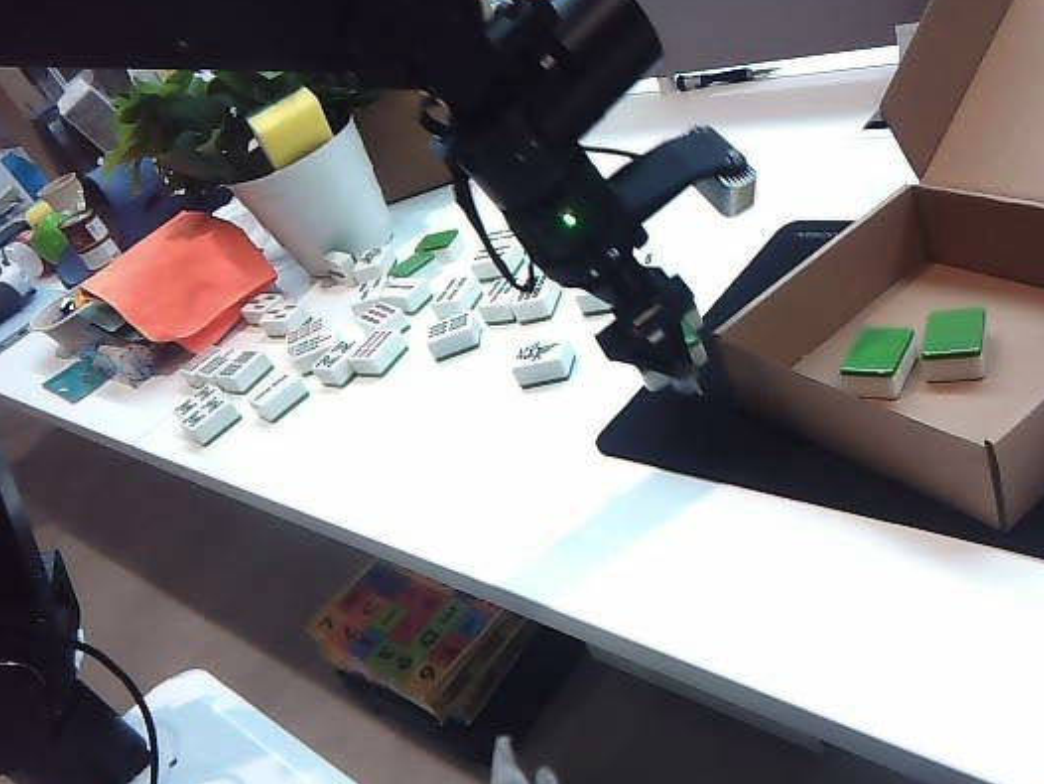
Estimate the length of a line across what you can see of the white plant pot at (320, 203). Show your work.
Actual size ≈ 13.4 cm
Edge pixels: (270, 234), (374, 178)
Size in the image = √((374 - 270)² + (234 - 178)²) = 118 px
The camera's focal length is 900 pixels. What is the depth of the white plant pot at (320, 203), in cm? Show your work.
Depth = focal length × actual size / size in the image = 900 × 13.4 / 118 = 102.2 cm
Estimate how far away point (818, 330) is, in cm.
61.0
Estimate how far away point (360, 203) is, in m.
1.05
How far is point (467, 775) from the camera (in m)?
1.38
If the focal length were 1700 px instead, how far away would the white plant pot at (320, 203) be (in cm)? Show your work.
Depth = focal length × actual size / size in the image = 1700 × 13.4 / 118 = 193.1 cm
